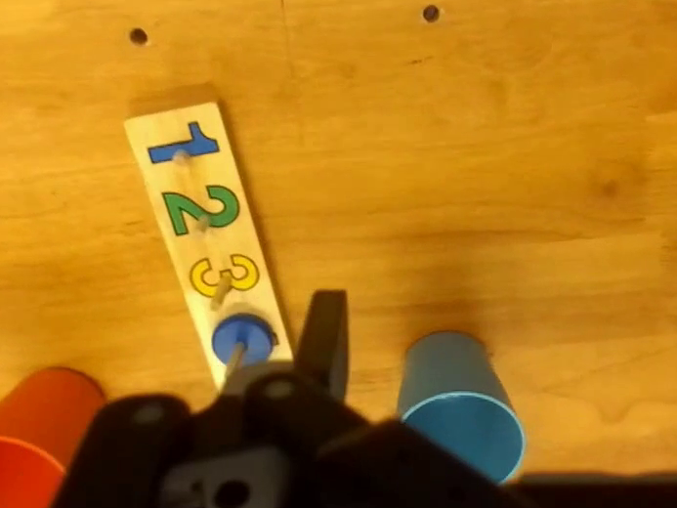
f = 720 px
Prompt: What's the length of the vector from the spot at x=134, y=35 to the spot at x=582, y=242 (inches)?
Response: about 11.3 inches

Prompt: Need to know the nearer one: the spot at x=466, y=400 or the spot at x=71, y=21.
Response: the spot at x=71, y=21

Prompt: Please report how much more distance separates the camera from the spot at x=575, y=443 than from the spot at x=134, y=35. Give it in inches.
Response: about 3.8 inches

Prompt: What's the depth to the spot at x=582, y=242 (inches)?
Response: about 17.1 inches

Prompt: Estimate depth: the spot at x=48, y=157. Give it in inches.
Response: about 17.0 inches

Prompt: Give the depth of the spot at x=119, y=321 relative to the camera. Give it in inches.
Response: about 18.7 inches

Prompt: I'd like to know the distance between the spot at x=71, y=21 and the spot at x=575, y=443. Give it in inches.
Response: about 16.4 inches

